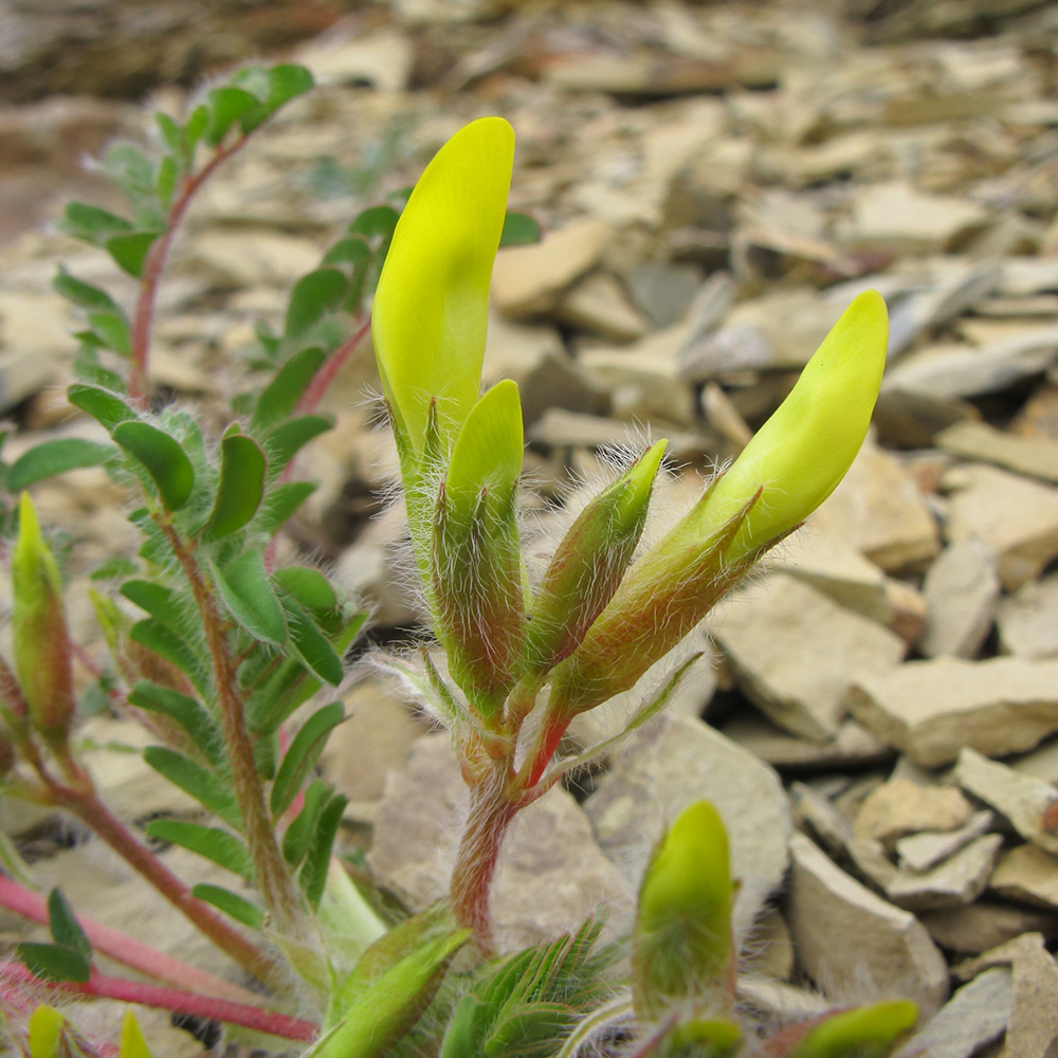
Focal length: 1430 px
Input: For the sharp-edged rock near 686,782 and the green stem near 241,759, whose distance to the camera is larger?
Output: The sharp-edged rock.
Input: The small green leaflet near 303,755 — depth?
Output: Approx. 9.4cm.
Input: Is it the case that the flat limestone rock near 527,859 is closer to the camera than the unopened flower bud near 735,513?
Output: No.
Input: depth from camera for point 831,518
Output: Approx. 15.3cm.
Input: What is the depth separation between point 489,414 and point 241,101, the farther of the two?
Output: Approx. 3.8cm.
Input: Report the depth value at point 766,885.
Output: Approx. 10.9cm.
